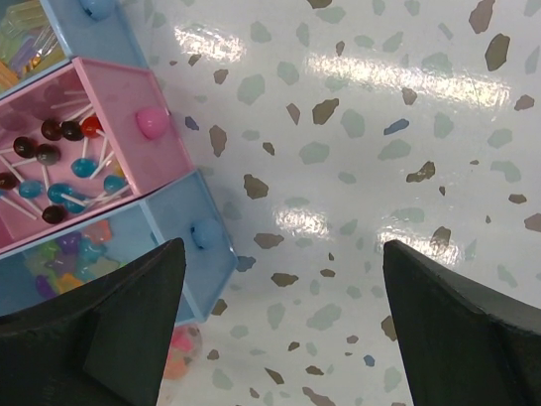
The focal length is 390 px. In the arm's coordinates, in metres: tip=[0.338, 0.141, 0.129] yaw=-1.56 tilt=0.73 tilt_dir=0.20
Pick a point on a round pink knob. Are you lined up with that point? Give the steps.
Round pink knob: pixel (154, 122)
Spot straight below the gripper: (313, 200)
Gap right in the picture ≈ -0.089 m
Gap up in the picture ≈ 0.051 m
Picture right, in the arm's axes = (cos(yaw), sin(yaw)) = (cos(-1.56), sin(-1.56)) = (0.011, -1.000)
Picture up, in the arm's axes = (-sin(yaw), cos(yaw)) = (1.000, 0.011)
Move = gap right · picture right + gap up · picture up = -0.089 · (0.011, -1.000) + 0.051 · (1.000, 0.011) = (0.050, 0.090) m
New position = tip + move = (0.338, 0.141) + (0.050, 0.090) = (0.388, 0.231) m
Distance to move = √(0.050² + 0.090²) = 0.103 m
Lined up (within 0.02 m)? 0.103 ≥ 0.02, so no
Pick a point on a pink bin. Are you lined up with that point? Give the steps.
Pink bin: pixel (118, 91)
Spot straight below the gripper: (313, 200)
Gap right in the picture ≈ -0.104 m
Gap up in the picture ≈ 0.067 m
Picture right, in the arm's axes = (cos(yaw), sin(yaw)) = (cos(-1.56), sin(-1.56)) = (0.011, -1.000)
Picture up, in the arm's axes = (-sin(yaw), cos(yaw)) = (1.000, 0.011)
Move = gap right · picture right + gap up · picture up = -0.104 · (0.011, -1.000) + 0.067 · (1.000, 0.011) = (0.066, 0.105) m
New position = tip + move = (0.338, 0.141) + (0.066, 0.105) = (0.404, 0.246) m
Distance to move = √(0.066² + 0.105²) = 0.124 m
Lined up (within 0.02 m)? 0.124 ≥ 0.02, so no
